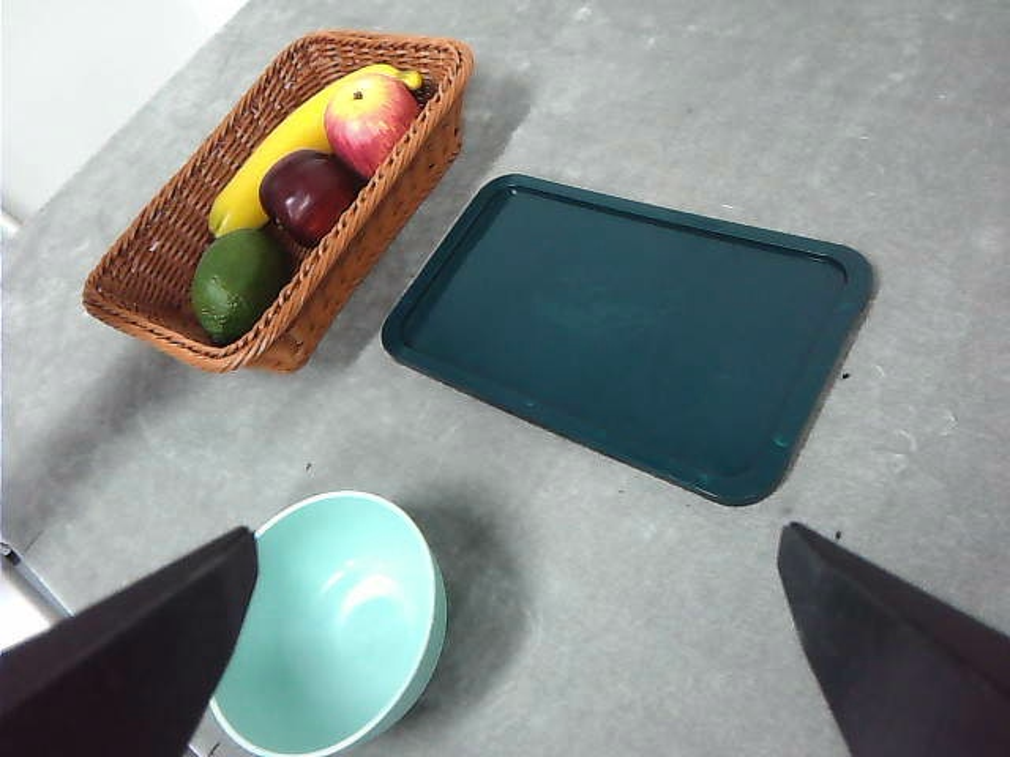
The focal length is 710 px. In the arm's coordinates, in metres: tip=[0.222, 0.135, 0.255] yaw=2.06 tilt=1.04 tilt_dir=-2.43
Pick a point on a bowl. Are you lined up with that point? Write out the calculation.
Bowl: at (338, 647)
Going straight down, the gripper lands at: (708, 752)
Gap right in the picture ≈ -0.179 m
Gap up in the picture ≈ 0.056 m
Picture right, in the arm's axes = (cos(yaw), sin(yaw)) = (cos(2.06), sin(2.06)) = (-0.470, 0.883)
Picture up, in the arm's axes = (-sin(yaw), cos(yaw)) = (-0.883, -0.470)
Move = gap right · picture right + gap up · picture up = -0.179 · (-0.470, 0.883) + 0.056 · (-0.883, -0.470) = (0.035, -0.184) m
New position = tip + move = (0.222, 0.135) + (0.035, -0.184) = (0.257, -0.049) m
Length of the move = √(0.035² + (-0.184)²) = 0.187 m
Lined up (within 0.02 m)? 0.187 ≥ 0.02, so no
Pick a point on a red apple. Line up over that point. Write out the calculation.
Red apple: at (370, 114)
Going straight down, the gripper lands at: (708, 752)
Gap right in the picture ≈ -0.155 m
Gap up in the picture ≈ 0.381 m
Picture right, in the arm's axes = (cos(yaw), sin(yaw)) = (cos(2.06), sin(2.06)) = (-0.470, 0.883)
Picture up, in the arm's axes = (-sin(yaw), cos(yaw)) = (-0.883, -0.470)
Move = gap right · picture right + gap up · picture up = -0.155 · (-0.470, 0.883) + 0.381 · (-0.883, -0.470) = (-0.264, -0.316) m
New position = tip + move = (0.222, 0.135) + (-0.264, -0.316) = (-0.042, -0.181) m
Length of the move = √((-0.264)² + (-0.316)²) = 0.412 m
Lined up before moving (within 0.02 m)? 0.412 ≥ 0.02, so no
